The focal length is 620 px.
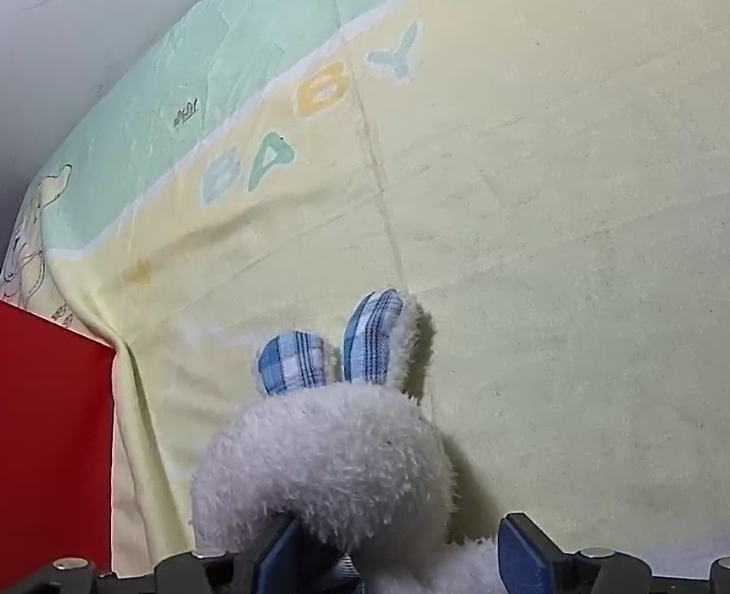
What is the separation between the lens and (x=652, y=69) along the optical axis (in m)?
0.20

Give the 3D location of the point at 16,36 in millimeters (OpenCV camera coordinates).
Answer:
(-372, -287, 562)

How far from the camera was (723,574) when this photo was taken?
75mm

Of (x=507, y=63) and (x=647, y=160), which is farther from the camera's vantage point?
(x=507, y=63)

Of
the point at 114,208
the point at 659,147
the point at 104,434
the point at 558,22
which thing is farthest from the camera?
the point at 114,208

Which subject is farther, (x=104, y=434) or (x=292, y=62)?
(x=292, y=62)

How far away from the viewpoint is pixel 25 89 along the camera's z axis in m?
0.62

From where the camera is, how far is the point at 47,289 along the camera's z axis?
491 millimetres

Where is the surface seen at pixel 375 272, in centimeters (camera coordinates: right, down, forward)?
(0.4, -1.0, 24.9)

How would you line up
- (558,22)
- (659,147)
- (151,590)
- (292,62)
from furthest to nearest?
(292,62) > (558,22) > (659,147) > (151,590)

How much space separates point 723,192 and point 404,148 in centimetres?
13.8

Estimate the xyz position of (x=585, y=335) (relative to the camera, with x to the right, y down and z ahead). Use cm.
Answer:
(6.6, 1.1, 18.1)

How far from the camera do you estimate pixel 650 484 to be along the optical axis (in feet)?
0.49

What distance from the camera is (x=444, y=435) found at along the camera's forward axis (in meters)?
0.20

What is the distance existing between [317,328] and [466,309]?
0.231ft

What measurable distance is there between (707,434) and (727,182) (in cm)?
7.8

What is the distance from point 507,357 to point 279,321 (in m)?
0.12

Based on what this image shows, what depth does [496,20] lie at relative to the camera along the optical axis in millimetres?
267

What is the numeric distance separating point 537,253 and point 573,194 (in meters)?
0.02

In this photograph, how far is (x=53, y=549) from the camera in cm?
27.2

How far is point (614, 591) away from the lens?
78 mm

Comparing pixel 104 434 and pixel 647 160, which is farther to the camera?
pixel 104 434

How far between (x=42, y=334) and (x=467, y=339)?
25.2 cm
